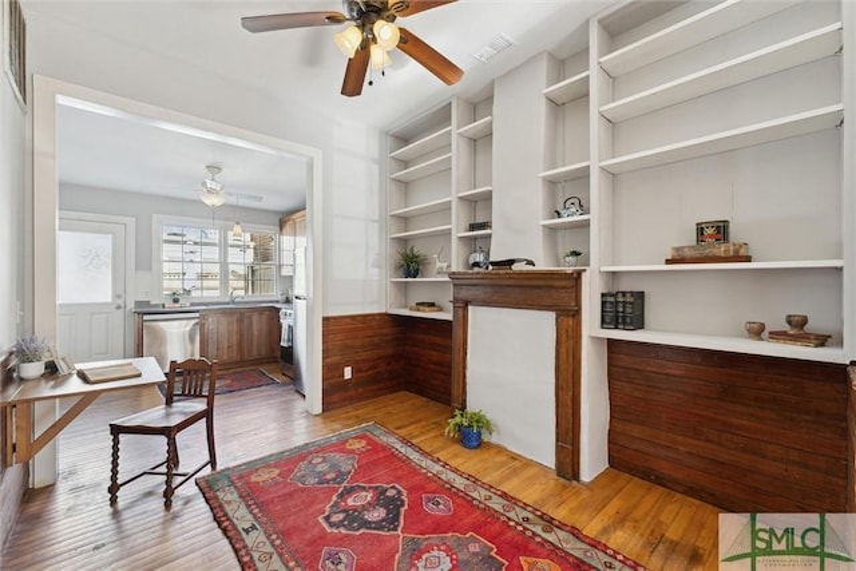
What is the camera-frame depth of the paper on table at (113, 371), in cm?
194.5
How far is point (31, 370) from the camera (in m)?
1.866
